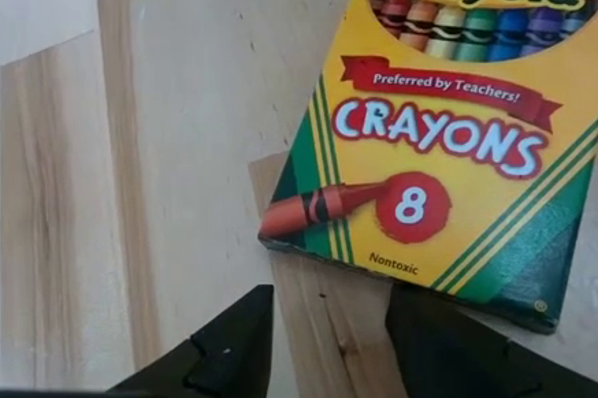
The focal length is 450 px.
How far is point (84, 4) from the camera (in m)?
0.140
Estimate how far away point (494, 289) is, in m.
0.080
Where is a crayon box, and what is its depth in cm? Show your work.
Position in the image: (430, 196)
Edge pixels: (313, 93), (595, 157)
Span in the image = √((595 - 313)² + (157 - 93)²) = 289 px
True span ≈ 6.1 cm
Distance = focal length · true span / span in the image = 450 · 6.1 / 289 = 9.5 cm
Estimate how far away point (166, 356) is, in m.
0.068
